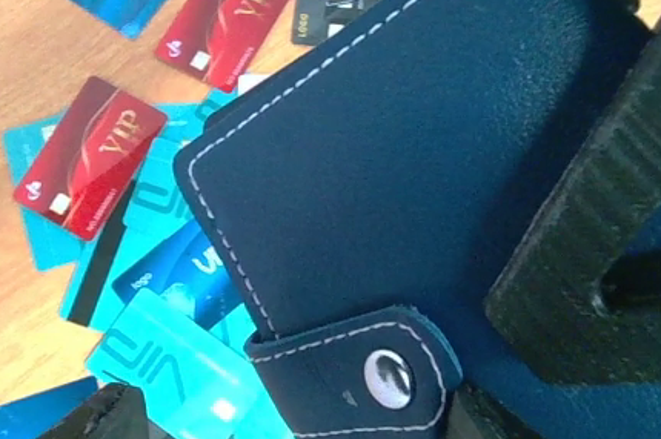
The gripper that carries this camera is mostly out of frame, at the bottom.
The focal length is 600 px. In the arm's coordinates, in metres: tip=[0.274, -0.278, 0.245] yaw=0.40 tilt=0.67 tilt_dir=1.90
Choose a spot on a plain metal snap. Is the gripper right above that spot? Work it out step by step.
Plain metal snap: at (388, 372)
Spot straight below the gripper: (289, 409)
Error right in the picture ≈ 0.015 m
Error up in the picture ≈ 0.008 m
Picture right, in the arm's axes = (cos(yaw), sin(yaw)) = (cos(0.40), sin(0.40)) = (0.921, 0.389)
Picture up, in the arm's axes = (-sin(yaw), cos(yaw)) = (-0.389, 0.921)
Move = error right · picture right + error up · picture up = 0.015 · (0.921, 0.389) + 0.008 · (-0.389, 0.921) = (0.011, 0.013) m
Goal = tip + move = (0.274, -0.278) + (0.011, 0.013) = (0.285, -0.265) m
Length of the move = √(0.011² + 0.013²) = 0.017 m
Lined up (within 0.02 m)? 0.017 < 0.02, so yes
